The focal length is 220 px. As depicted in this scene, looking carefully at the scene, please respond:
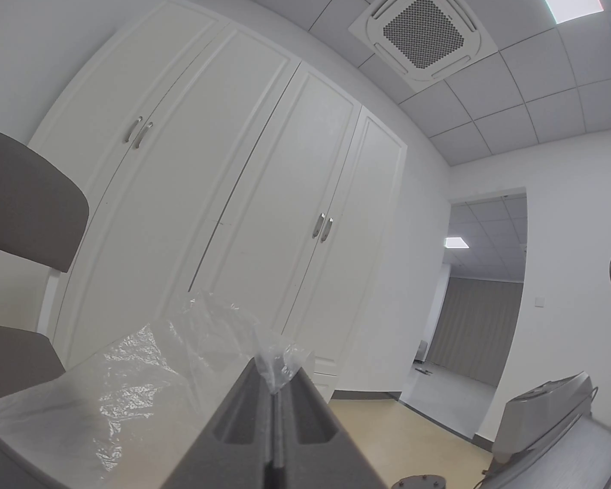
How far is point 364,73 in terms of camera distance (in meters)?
1.91

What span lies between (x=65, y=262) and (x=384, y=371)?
2442mm

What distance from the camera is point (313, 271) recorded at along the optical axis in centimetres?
92.1

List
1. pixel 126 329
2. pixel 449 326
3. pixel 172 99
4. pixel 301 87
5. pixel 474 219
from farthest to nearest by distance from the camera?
pixel 449 326 > pixel 474 219 > pixel 301 87 > pixel 172 99 > pixel 126 329

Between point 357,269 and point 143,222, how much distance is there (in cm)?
90.4

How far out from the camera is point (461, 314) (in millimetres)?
5317

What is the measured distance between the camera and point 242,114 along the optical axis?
2.515ft

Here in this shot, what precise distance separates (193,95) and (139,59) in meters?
0.29

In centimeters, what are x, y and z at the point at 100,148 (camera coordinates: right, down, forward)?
(-66.9, -32.7, 51.2)

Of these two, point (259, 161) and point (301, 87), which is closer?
point (259, 161)

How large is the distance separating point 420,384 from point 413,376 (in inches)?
20.09

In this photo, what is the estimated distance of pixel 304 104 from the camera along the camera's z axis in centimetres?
90.7

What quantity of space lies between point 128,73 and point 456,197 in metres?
3.19

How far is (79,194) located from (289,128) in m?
0.79

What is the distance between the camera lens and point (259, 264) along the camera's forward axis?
0.81m

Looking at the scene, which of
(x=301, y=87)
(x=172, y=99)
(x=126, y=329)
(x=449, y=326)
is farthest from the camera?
(x=449, y=326)

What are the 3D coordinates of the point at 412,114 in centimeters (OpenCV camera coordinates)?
(123.9, -142.6, 219.1)

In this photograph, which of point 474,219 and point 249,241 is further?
point 474,219

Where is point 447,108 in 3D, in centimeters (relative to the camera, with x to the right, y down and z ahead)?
(151.5, -137.8, 191.9)

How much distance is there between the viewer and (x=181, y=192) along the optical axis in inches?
26.07

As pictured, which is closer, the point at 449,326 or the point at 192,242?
the point at 192,242

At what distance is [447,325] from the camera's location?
5.47 m

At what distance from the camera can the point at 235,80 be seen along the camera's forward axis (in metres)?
0.75
